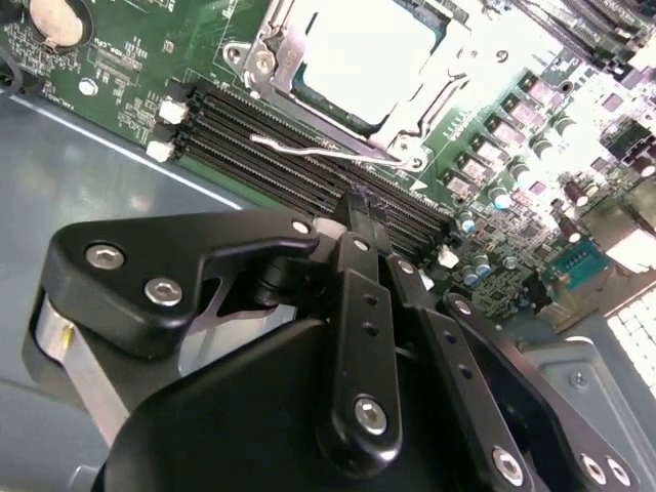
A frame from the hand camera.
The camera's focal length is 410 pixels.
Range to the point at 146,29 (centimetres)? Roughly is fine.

16 centimetres.

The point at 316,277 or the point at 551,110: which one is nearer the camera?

The point at 316,277.

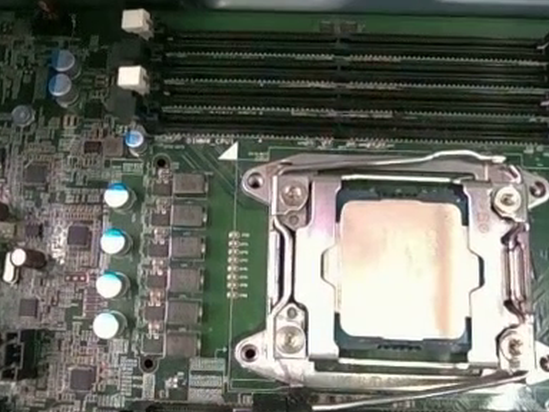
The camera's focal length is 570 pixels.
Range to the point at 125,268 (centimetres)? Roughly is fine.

18 centimetres.

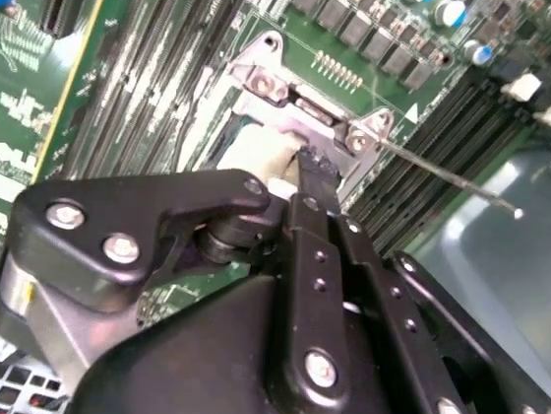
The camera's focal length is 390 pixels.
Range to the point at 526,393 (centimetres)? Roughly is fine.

9 centimetres.

